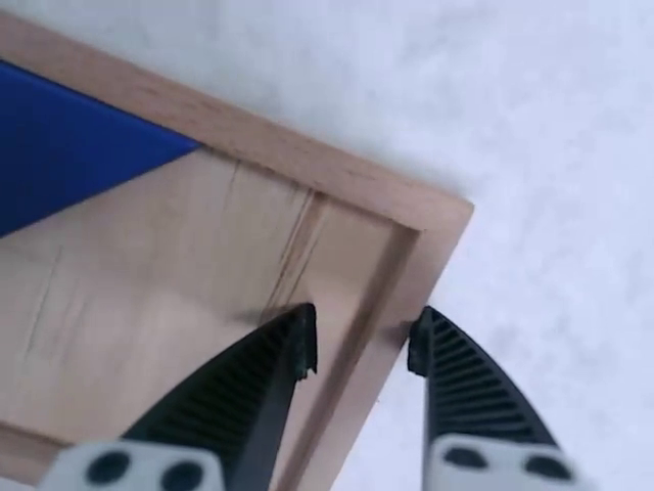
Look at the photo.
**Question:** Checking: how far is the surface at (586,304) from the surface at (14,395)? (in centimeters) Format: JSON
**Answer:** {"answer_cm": 16.1}

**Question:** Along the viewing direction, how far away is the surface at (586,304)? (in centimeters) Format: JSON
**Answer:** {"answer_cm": 12.3}

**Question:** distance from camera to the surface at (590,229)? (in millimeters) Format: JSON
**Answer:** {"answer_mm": 115}

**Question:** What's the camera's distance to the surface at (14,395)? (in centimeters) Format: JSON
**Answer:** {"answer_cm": 13.2}

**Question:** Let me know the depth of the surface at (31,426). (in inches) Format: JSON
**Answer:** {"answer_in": 5.3}

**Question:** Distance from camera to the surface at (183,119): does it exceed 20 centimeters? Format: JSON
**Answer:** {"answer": false}

